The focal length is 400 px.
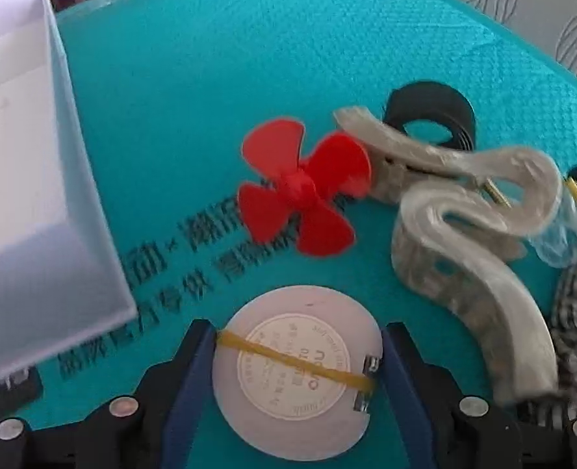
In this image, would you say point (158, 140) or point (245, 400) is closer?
point (245, 400)

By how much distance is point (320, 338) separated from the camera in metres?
0.115

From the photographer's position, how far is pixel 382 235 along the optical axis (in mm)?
156

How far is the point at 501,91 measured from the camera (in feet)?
0.720

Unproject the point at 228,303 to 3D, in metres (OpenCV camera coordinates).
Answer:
(-0.021, 0.024, 0.138)

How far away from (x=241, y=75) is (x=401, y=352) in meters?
0.179

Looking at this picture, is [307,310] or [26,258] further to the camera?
[307,310]

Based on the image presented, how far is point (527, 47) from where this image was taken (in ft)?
0.803

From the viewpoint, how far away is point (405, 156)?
5.28 inches

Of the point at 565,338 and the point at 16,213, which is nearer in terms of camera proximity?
the point at 565,338

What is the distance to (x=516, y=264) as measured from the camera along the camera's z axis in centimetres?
14.9

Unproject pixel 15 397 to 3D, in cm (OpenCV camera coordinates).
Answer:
(-9.9, 5.9, 11.1)

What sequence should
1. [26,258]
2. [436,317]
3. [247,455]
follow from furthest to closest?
1. [436,317]
2. [247,455]
3. [26,258]

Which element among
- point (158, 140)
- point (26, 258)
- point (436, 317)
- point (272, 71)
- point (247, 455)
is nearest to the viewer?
point (26, 258)

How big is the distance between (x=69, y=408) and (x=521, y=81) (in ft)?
1.004

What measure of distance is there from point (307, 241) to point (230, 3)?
22.3cm

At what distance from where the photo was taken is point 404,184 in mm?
143

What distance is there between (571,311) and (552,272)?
3.7cm

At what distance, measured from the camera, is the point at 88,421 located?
2.72 inches

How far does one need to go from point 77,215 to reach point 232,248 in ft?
0.212

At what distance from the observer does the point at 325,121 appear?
19.5 centimetres

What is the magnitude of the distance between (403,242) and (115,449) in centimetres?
10.5

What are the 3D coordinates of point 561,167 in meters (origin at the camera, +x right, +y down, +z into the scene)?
(0.155, -0.037, 0.186)
